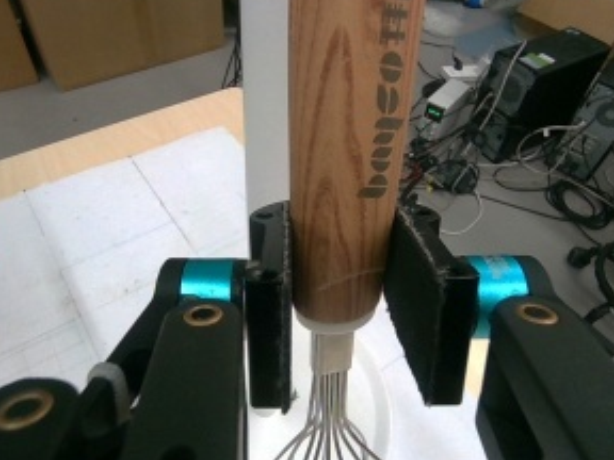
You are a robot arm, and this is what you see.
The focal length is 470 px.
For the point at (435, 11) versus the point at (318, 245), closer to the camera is the point at (318, 245).
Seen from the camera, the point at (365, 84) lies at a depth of 8.1 centimeters.
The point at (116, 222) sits 50.9 centimeters from the camera.
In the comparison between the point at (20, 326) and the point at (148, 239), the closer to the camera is the point at (20, 326).
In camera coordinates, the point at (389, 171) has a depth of 9.0 centimeters.
